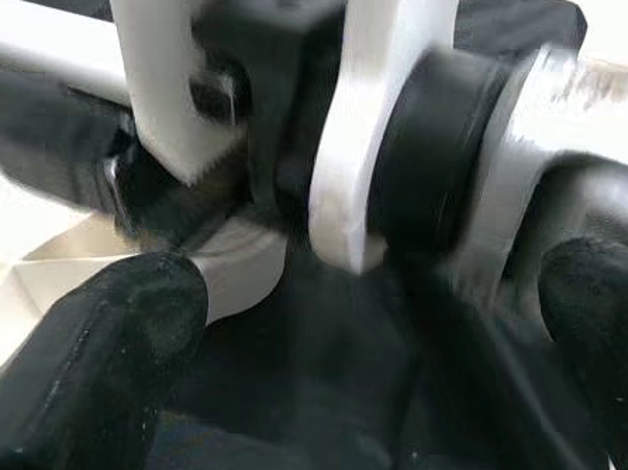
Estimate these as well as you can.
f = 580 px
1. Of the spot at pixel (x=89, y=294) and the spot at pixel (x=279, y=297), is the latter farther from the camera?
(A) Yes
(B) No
A
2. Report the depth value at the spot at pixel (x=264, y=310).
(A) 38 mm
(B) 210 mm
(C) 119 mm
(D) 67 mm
B
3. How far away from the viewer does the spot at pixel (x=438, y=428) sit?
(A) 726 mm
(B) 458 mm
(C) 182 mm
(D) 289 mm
C
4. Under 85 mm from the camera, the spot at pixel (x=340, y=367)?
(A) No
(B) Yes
A
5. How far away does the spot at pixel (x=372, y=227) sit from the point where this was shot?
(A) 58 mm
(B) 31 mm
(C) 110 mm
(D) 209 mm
C
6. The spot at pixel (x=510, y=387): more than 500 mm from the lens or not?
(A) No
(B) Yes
A
